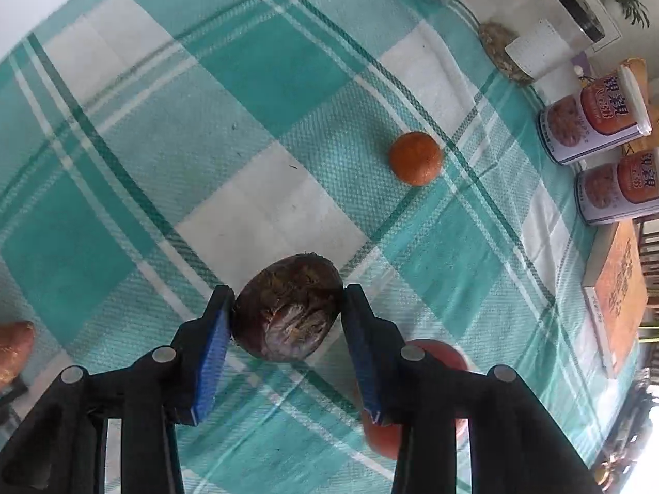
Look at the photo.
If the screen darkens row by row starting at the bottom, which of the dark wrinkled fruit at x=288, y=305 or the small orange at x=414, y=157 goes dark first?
the dark wrinkled fruit
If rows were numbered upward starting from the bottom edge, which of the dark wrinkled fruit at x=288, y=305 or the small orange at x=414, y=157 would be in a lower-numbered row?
the dark wrinkled fruit
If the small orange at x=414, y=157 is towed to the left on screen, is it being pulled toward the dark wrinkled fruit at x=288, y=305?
yes
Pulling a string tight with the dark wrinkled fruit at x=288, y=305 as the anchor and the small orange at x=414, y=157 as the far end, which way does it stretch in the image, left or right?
right
